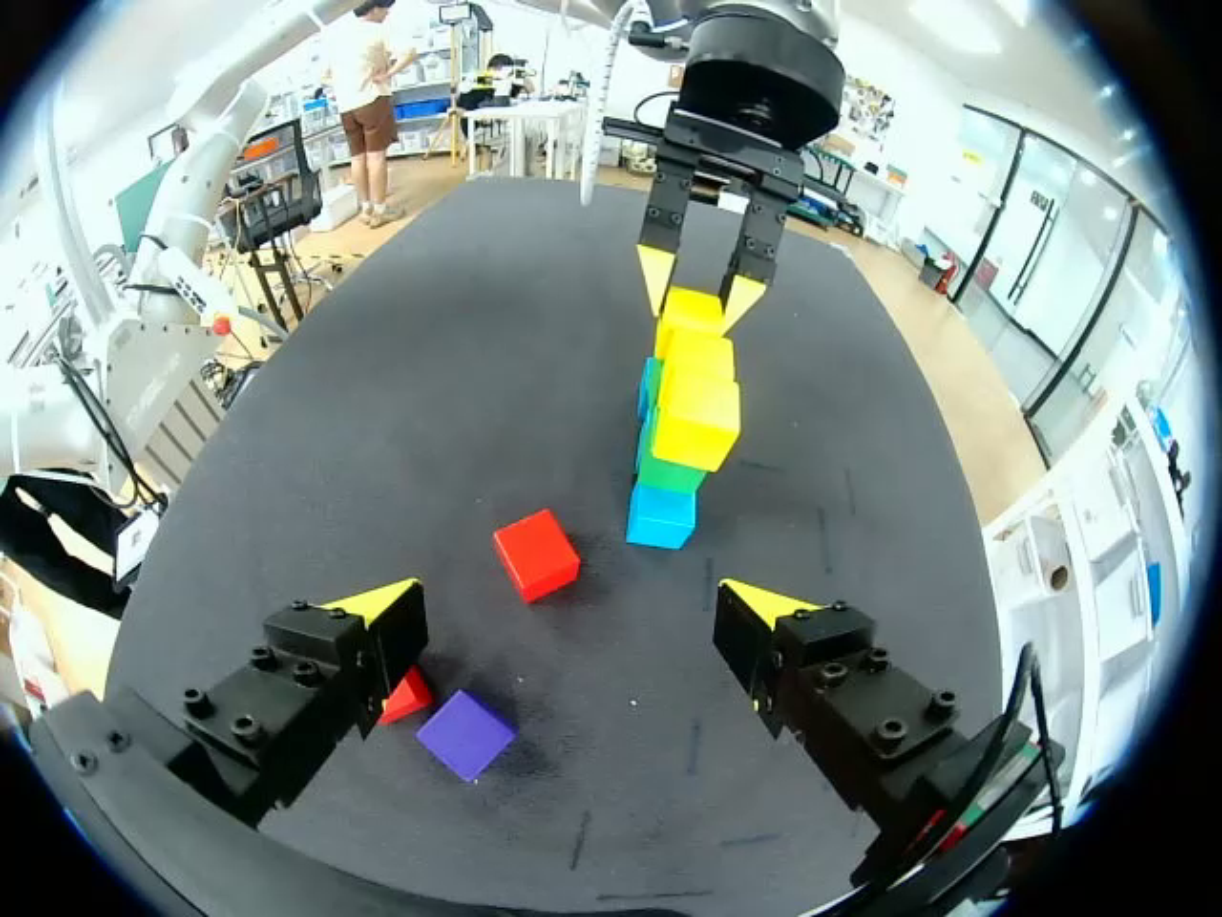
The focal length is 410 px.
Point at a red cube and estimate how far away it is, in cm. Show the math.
Pixel: (537, 554)
Edge pixels: (507, 570), (567, 538)
Apparent span = √((567 − 507)² + (570 − 538)²) = 68 px
Actual span ≈ 3.1 cm
Depth = focal length × actual span ÷ apparent span = 410 × 3.1 ÷ 68 = 18.7 cm
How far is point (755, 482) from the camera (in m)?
0.243
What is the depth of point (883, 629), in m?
0.181
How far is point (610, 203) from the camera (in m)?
0.517
